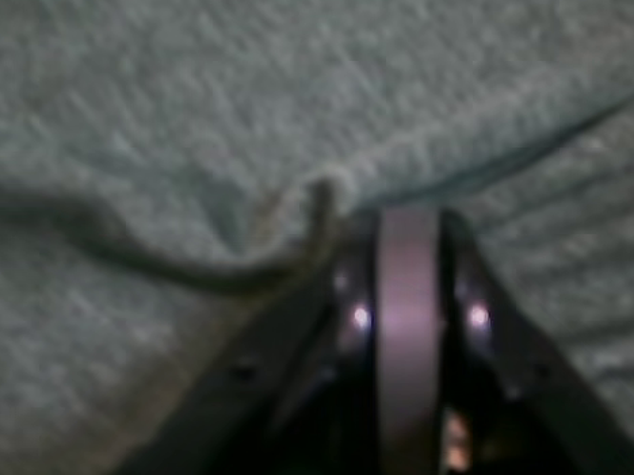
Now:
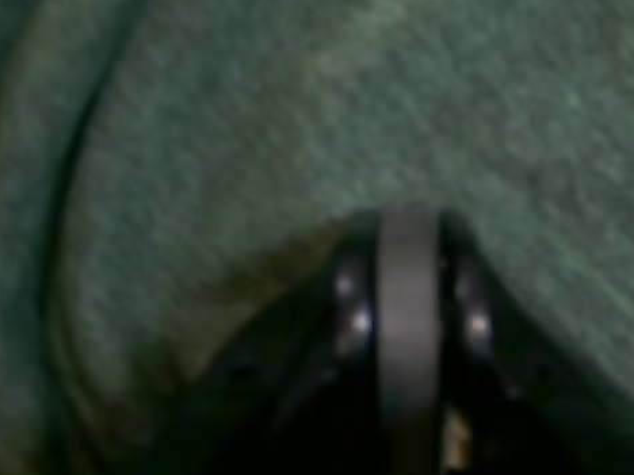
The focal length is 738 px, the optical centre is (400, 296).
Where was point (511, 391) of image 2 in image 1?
on the gripper
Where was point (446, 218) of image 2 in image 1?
on the gripper
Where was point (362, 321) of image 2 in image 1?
on the gripper
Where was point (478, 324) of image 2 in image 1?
on the gripper
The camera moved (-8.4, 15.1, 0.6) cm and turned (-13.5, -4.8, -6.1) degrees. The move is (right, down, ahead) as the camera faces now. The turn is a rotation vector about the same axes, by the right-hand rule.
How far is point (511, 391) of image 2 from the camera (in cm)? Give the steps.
Match in image 1: it moves with the camera, so can't triangulate
Estimated depth: about 8.2 cm
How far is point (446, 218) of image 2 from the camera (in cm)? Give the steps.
Match in image 1: it moves with the camera, so can't triangulate
Estimated depth: about 11.7 cm
